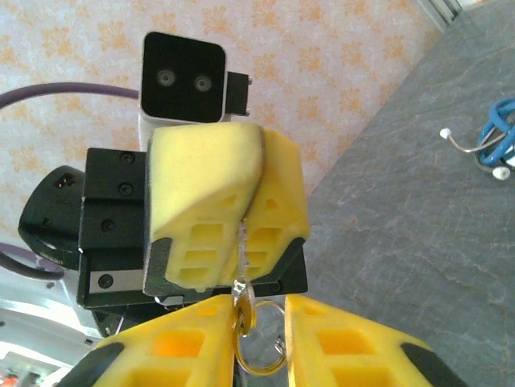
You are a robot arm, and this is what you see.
How far is the blue stethoscope seen at 494,153 in front of your fingers, counting only the gripper's forward direction (centimetres)? Leave out the unit.
=> 22.7
How far must I translate sideways so my jaws align with the blue stethoscope seen at 494,153 (centimetres)?
=> right: 23.2
